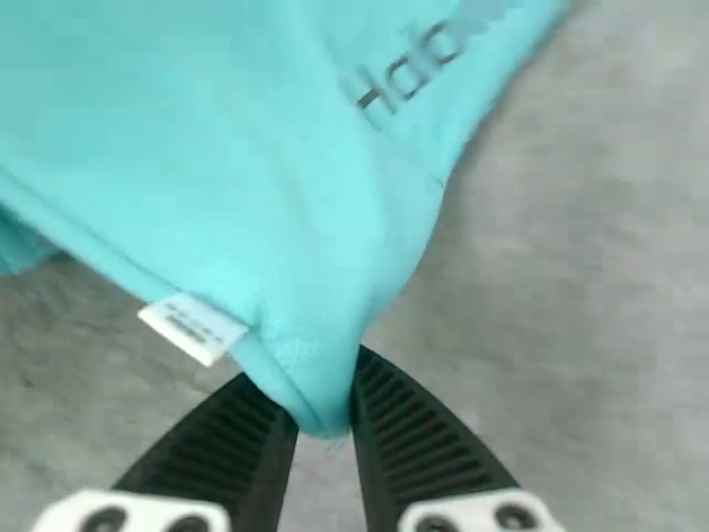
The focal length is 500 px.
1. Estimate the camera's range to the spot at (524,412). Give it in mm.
236 mm
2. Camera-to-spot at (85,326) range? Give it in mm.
192 mm
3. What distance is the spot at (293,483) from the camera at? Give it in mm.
222 mm
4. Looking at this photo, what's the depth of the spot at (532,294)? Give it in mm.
224 mm
